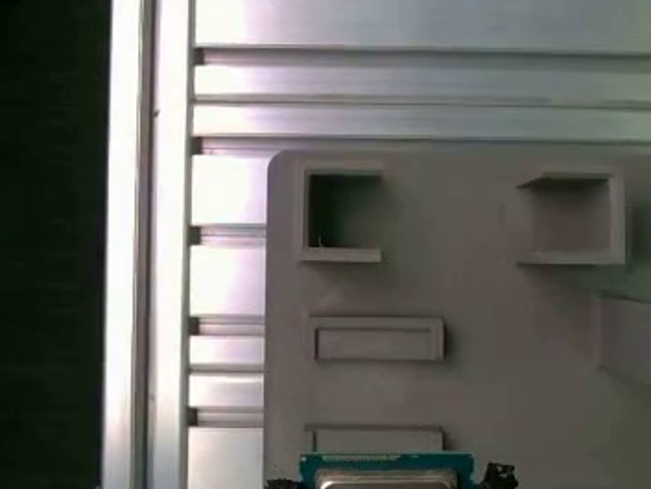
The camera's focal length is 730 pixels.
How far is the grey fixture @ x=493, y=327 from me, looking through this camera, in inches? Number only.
12.4
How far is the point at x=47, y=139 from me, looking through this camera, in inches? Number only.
46.5
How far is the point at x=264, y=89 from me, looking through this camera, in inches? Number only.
12.9
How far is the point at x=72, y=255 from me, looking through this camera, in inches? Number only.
46.5
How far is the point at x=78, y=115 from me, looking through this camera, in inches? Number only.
46.5
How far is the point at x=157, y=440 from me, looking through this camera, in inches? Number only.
12.8
